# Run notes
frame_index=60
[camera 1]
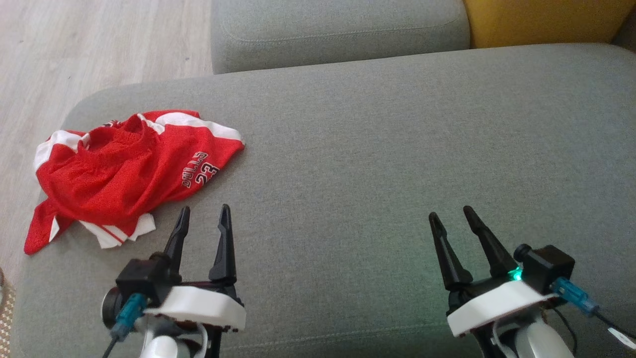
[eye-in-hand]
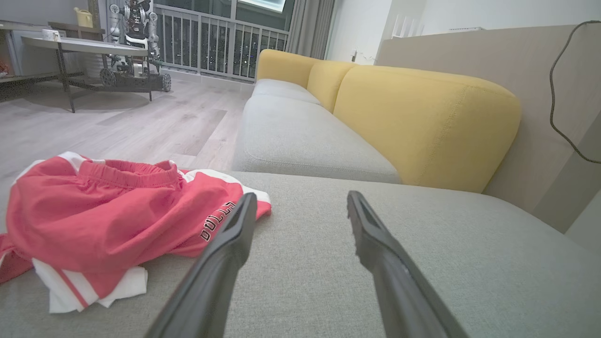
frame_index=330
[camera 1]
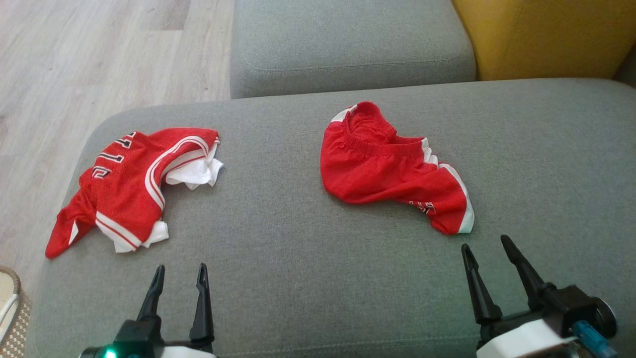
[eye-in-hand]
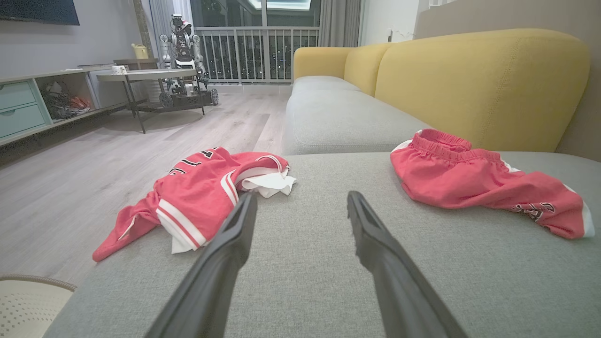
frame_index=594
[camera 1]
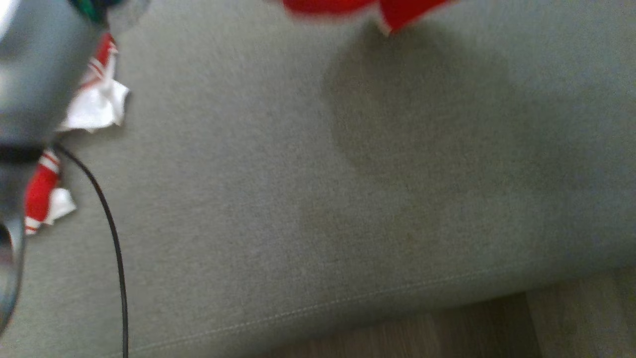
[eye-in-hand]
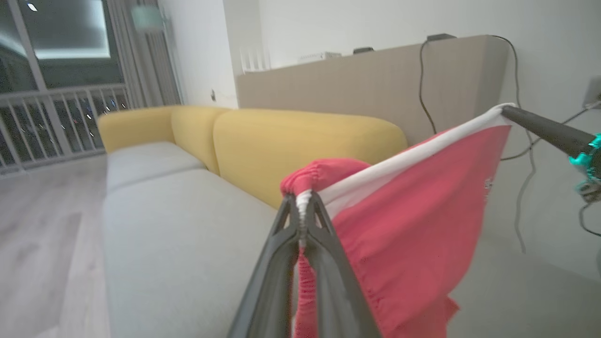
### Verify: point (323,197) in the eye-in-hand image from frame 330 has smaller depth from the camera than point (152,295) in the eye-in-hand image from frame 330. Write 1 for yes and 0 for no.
0

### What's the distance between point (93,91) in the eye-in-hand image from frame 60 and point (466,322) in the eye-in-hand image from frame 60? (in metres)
~3.098 m.

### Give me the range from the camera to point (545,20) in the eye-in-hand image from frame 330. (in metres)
~0.768 m.

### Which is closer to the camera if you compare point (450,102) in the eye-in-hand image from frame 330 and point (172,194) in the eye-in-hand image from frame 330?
Point (172,194) in the eye-in-hand image from frame 330.

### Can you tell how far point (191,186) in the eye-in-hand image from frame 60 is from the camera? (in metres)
~0.291 m.

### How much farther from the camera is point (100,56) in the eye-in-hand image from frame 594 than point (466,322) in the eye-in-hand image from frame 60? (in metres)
2.534 m.

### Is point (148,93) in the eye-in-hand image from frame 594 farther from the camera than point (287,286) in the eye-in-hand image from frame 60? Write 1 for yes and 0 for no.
1

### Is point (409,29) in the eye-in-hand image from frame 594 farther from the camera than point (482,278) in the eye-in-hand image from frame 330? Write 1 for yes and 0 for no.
1

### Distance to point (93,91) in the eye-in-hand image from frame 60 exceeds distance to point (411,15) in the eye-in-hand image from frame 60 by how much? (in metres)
~0.445 m.

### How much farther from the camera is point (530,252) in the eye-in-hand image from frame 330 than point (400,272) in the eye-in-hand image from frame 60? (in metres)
0.199 m.

